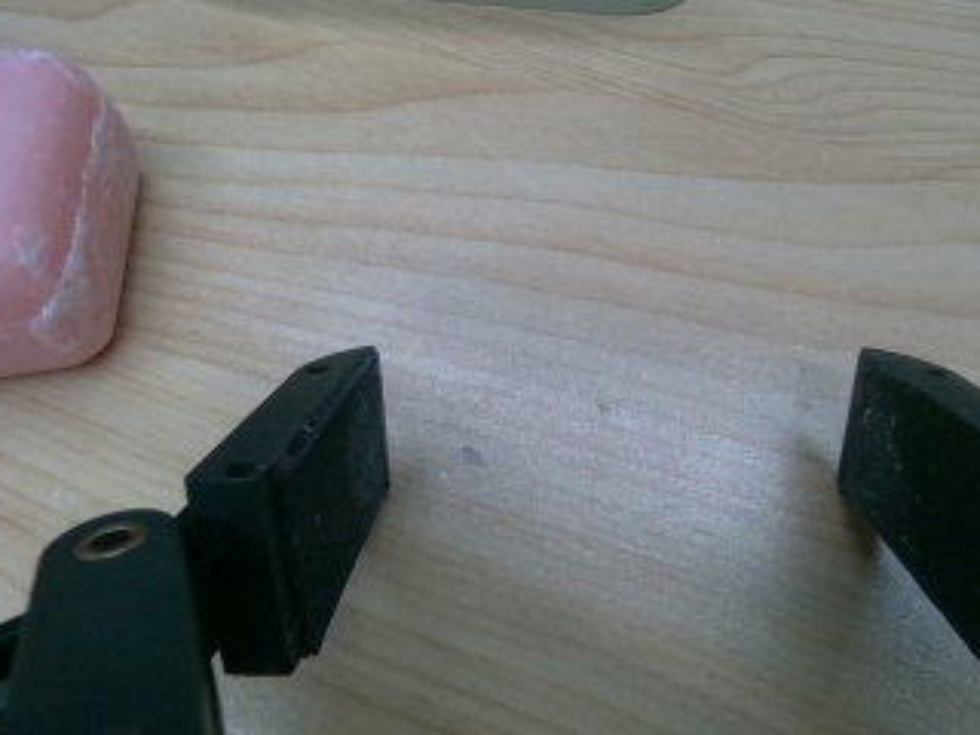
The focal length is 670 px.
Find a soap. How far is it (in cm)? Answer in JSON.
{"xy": [7, 215], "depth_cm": 9.8}
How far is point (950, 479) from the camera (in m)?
0.072
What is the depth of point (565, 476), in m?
0.105
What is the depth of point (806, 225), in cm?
12.8
